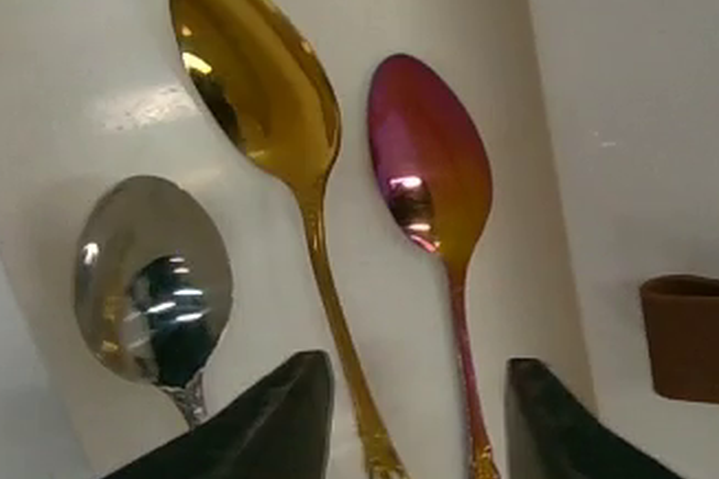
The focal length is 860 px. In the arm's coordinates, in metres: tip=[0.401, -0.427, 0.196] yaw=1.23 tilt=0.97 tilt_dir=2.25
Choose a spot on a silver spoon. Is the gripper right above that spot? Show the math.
Silver spoon: at (152, 284)
Going straight down, the gripper lands at: (218, 313)
Gap right in the picture ≈ -0.026 m
Gap up in the picture ≈ 0.011 m
Picture right, in the arm's axes = (cos(yaw), sin(yaw)) = (cos(1.23), sin(1.23)) = (0.334, 0.942)
Picture up, in the arm's axes = (-sin(yaw), cos(yaw)) = (-0.942, 0.334)
Move = gap right × picture right + gap up × picture up = -0.026 × (0.334, 0.942) + 0.011 × (-0.942, 0.334) = (-0.019, -0.021) m
Target = tip + move = (0.401, -0.427) + (-0.019, -0.021) = (0.382, -0.448) m
Distance to move = √((-0.019)² + (-0.021)²) = 0.028 m
Lined up (within 0.02 m)? 0.028 ≥ 0.02, so no
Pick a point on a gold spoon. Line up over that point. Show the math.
Gold spoon: at (260, 75)
Going straight down, the gripper lands at: (218, 313)
Gap right in the picture ≈ 0.005 m
Gap up in the picture ≈ 0.057 m
Picture right, in the arm's axes = (cos(yaw), sin(yaw)) = (cos(1.23), sin(1.23)) = (0.334, 0.942)
Picture up, in the arm's axes = (-sin(yaw), cos(yaw)) = (-0.942, 0.334)
Move = gap right × picture right + gap up × picture up = 0.005 × (0.334, 0.942) + 0.057 × (-0.942, 0.334) = (-0.052, 0.024) m
Target = tip + move = (0.401, -0.427) + (-0.052, 0.024) = (0.349, -0.403) m
Distance to move = √((-0.052)² + 0.024²) = 0.057 m
Lined up already (within 0.02 m)? 0.057 ≥ 0.02, so no
